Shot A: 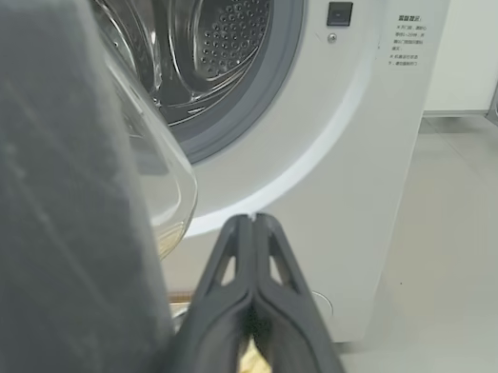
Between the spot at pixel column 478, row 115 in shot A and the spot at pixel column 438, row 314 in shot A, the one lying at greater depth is the spot at pixel column 478, row 115 in shot A.
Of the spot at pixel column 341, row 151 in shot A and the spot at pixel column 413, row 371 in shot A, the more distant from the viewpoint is the spot at pixel column 413, row 371 in shot A.
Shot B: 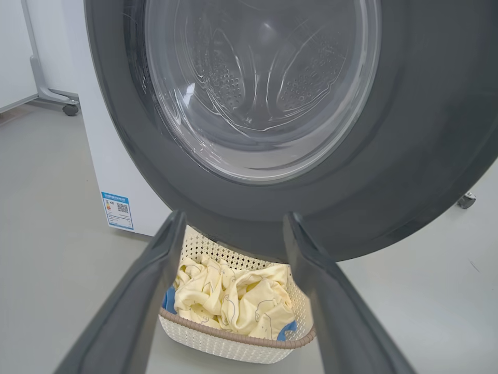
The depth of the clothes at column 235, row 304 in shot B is 0.459 meters.
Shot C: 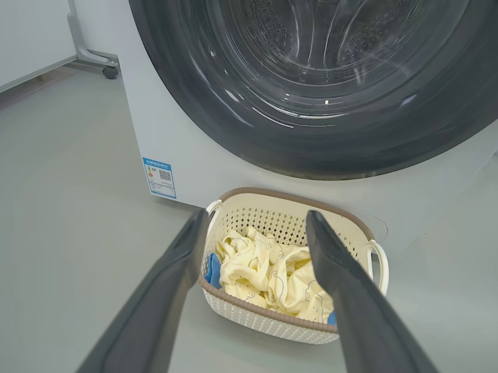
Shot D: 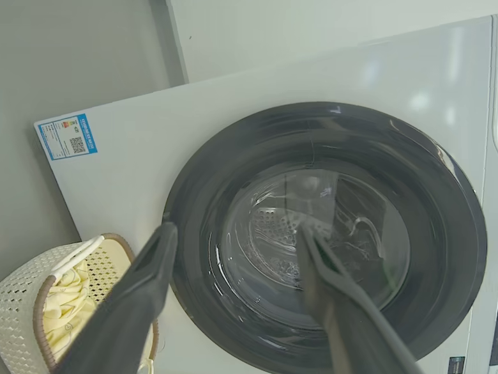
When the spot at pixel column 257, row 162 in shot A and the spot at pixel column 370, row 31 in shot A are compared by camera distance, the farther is the spot at pixel column 257, row 162 in shot A.
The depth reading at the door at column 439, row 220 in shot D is 0.421 meters.
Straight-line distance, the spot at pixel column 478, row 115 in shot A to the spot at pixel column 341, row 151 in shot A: 0.944 meters.
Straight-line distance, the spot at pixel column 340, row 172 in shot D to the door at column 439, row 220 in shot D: 0.142 meters.
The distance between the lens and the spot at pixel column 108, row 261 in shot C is 0.511 meters.
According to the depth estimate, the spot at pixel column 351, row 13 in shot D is 0.912 meters from the camera.
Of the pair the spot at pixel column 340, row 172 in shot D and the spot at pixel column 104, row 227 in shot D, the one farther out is the spot at pixel column 104, row 227 in shot D.
